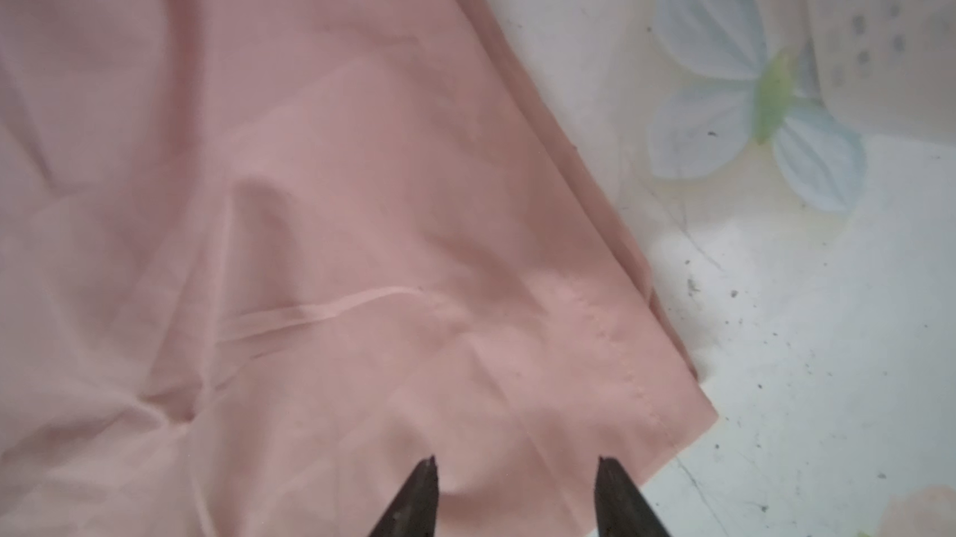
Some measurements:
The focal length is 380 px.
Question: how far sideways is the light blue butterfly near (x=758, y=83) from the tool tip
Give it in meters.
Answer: About 0.094 m to the right, I think.

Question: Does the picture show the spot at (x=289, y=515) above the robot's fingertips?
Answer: No.

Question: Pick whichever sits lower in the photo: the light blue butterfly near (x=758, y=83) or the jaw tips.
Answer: The jaw tips are lower in the photo.

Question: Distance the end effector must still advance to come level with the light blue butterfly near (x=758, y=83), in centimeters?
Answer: About 9.5 cm along the axis.

